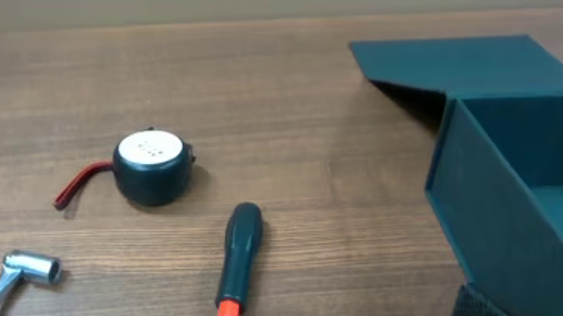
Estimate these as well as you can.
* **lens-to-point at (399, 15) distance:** 0.620 m
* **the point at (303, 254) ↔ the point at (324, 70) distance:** 0.243 m
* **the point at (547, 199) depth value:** 0.367 m
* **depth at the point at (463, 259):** 0.320 m
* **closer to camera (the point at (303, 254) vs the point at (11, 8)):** The point at (303, 254)
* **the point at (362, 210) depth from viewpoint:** 0.353 m
